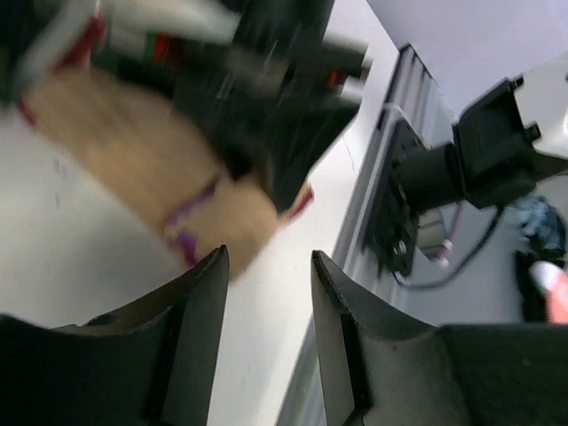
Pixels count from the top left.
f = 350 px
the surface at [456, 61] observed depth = 21 inches.
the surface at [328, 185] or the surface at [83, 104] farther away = The surface at [328, 185].
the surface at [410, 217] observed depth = 14 inches.
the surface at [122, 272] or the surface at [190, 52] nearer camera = The surface at [190, 52].
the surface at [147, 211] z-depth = 7 inches.
